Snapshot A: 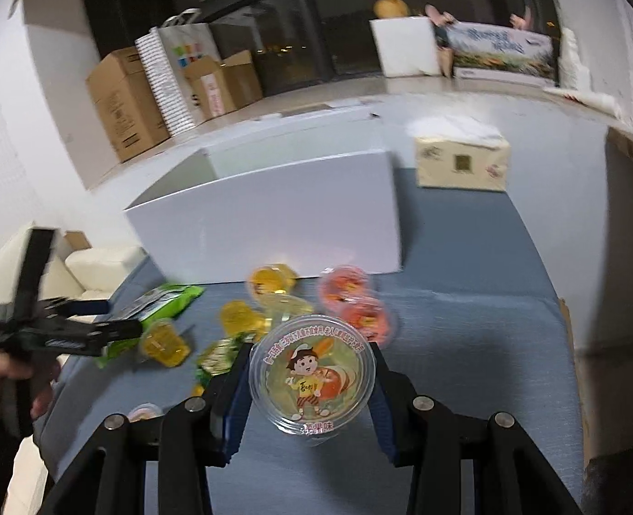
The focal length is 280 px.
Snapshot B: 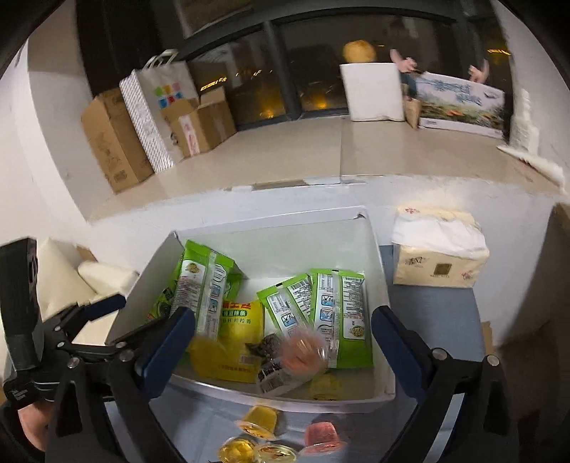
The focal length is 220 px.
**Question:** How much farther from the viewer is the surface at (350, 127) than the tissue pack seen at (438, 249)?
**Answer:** The surface at (350, 127) sits 28 cm further back.

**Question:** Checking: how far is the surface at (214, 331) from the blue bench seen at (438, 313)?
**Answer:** 30 cm or so.

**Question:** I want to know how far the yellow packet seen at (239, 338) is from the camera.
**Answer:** I'd say 26 cm.

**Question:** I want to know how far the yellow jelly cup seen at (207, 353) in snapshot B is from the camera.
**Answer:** About 24 cm.

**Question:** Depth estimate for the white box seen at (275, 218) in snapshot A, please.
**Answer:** 24 cm.

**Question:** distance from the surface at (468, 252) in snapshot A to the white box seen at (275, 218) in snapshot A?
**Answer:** They're about 19 cm apart.

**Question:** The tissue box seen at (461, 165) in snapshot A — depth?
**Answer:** The tissue box seen at (461, 165) in snapshot A sits about 33 cm away.

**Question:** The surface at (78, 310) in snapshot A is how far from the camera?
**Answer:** The camera is 23 cm from the surface at (78, 310) in snapshot A.

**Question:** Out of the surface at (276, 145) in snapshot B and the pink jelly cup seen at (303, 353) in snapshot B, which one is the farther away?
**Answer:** Probably the surface at (276, 145) in snapshot B.

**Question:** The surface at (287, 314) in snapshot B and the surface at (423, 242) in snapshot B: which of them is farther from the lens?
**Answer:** The surface at (287, 314) in snapshot B sits farther back.

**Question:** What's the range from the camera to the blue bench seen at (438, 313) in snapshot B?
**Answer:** 23 cm.

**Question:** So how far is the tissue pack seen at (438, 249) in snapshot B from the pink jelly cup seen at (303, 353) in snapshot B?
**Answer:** It comes to 20 cm.

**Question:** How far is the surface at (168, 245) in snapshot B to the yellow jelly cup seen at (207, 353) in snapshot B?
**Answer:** They're about 17 cm apart.

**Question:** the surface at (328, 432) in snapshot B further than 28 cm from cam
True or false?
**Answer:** false

